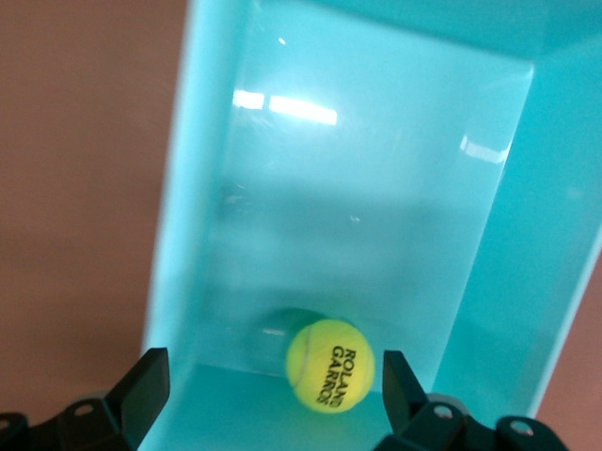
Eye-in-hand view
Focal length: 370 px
Input: Is the width of the tennis ball near [330, 364] above 90 millimeters?
[A] Yes
[B] No
Output: B
Input: I'd like the distance from the camera to the tennis ball near [330, 364].
[A] 271 millimeters
[B] 144 millimeters
Output: A
